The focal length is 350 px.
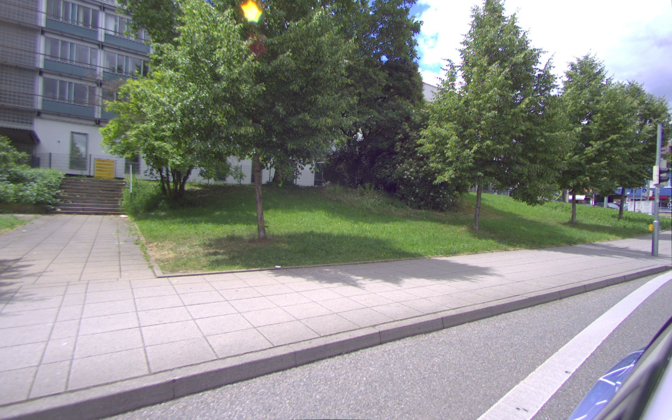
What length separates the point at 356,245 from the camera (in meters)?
9.03

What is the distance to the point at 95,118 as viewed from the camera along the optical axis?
28.1 m

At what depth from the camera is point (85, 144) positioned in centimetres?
2817

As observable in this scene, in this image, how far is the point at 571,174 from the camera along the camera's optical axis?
59.1ft

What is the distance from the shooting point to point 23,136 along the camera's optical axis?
24.5 meters

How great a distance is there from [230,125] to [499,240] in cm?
920

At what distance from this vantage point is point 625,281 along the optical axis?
716 cm

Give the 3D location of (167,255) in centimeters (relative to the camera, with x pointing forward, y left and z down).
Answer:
(694, 328, 95)

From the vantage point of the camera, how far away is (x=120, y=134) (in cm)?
1444

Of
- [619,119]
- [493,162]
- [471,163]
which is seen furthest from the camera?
[619,119]

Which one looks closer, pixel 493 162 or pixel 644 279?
pixel 644 279

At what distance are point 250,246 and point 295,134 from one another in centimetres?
272

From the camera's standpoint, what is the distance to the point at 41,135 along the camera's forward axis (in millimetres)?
26683

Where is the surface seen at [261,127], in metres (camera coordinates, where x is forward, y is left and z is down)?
(7.51, 1.52, -1.64)

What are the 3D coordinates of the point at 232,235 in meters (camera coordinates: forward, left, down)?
(9.22, 2.62, 0.75)

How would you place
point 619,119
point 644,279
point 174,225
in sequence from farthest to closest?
point 619,119, point 174,225, point 644,279

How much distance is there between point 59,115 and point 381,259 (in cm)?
3070

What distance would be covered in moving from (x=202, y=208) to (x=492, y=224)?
12937 mm

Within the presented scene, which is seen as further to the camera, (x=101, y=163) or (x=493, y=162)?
(x=101, y=163)

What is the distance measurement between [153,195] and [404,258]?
43.5 feet

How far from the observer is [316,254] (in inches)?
306

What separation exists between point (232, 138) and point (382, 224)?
6525 millimetres

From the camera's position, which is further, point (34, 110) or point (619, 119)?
point (34, 110)
